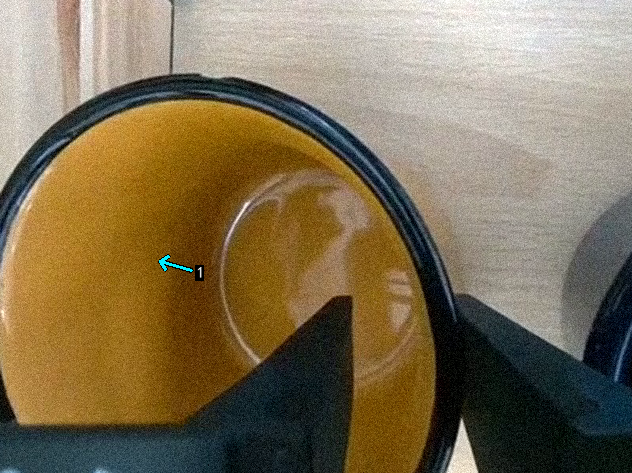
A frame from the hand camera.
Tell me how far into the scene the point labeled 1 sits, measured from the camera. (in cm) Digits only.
14.3

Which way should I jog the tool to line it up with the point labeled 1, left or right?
left

